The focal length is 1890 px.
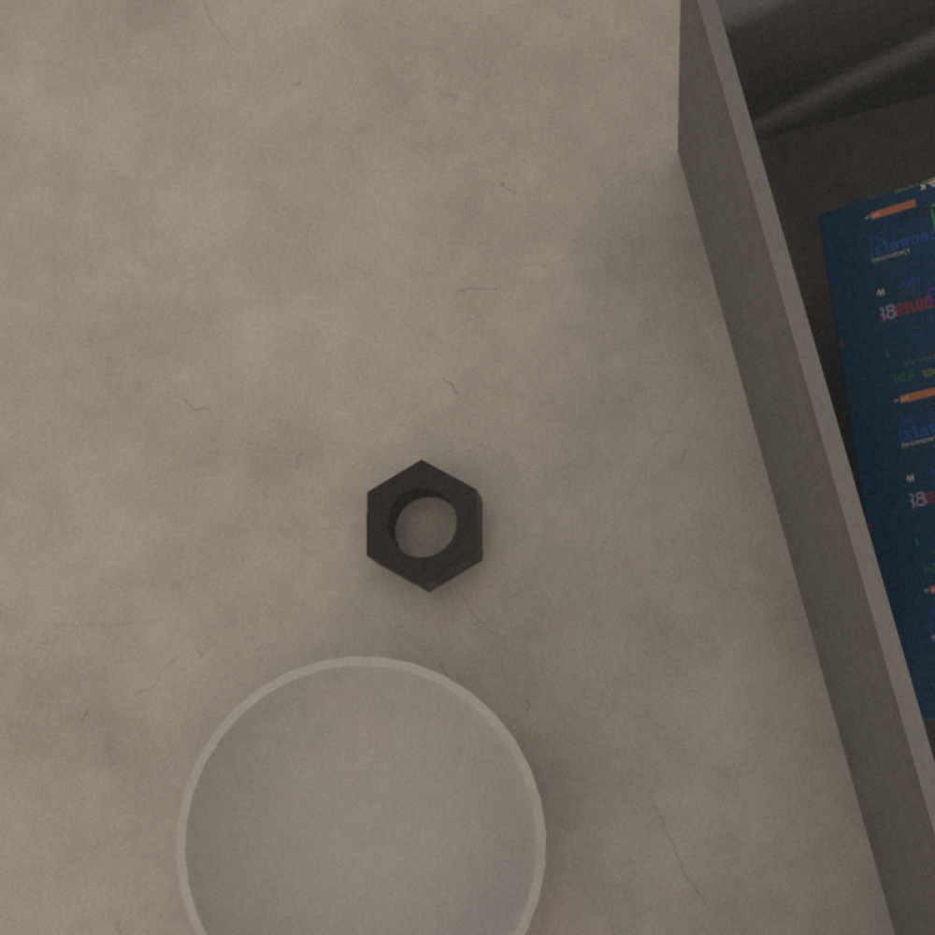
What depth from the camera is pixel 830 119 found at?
2.236 ft

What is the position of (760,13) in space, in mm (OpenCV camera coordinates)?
(89, -137, 572)

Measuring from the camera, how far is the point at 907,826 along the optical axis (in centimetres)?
52.6

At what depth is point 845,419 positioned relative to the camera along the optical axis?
0.664 metres

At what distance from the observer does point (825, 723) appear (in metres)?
0.649

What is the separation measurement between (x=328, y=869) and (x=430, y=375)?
178 mm

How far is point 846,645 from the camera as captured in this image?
560mm

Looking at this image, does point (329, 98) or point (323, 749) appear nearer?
point (323, 749)

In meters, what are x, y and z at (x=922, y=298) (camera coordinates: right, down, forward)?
(0.136, -0.050, 0.566)

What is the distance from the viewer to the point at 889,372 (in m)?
0.571

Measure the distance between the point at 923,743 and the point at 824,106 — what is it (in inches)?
10.70

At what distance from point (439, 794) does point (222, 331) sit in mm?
186

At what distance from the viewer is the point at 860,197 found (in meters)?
0.677

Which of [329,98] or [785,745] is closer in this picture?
[785,745]

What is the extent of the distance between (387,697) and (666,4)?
275 mm

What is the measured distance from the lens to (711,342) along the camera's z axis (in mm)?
677

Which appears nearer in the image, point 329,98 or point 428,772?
point 428,772
